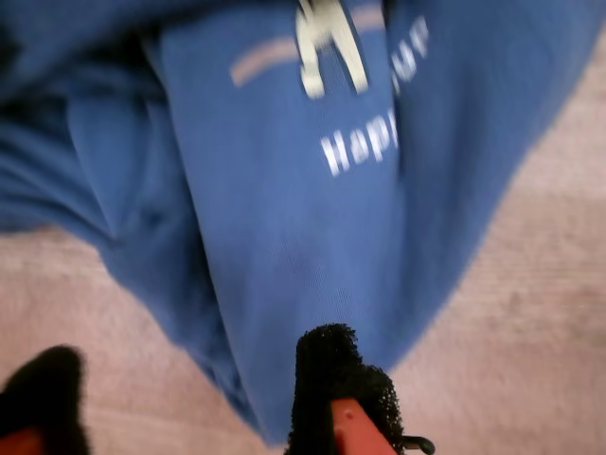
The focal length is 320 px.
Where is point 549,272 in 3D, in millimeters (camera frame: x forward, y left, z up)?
(158, -135, -23)

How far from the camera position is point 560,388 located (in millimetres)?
161

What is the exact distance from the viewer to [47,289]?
185mm

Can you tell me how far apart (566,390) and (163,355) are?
0.21 m

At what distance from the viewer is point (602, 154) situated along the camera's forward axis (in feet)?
0.49

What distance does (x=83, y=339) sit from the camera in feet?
0.61

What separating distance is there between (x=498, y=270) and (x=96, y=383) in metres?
0.23

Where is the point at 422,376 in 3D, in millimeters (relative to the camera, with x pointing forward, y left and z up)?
(167, -76, -78)

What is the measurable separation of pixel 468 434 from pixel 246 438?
118mm

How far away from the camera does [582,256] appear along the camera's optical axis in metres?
0.15

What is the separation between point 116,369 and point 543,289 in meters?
0.23

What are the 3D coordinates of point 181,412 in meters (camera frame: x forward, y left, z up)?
(0.183, 0.054, -0.105)

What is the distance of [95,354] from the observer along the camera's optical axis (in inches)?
7.29

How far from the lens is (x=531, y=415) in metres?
0.16

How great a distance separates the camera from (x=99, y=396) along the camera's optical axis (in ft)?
0.61

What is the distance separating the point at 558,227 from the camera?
0.15 meters

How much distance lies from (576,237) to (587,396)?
0.08 metres
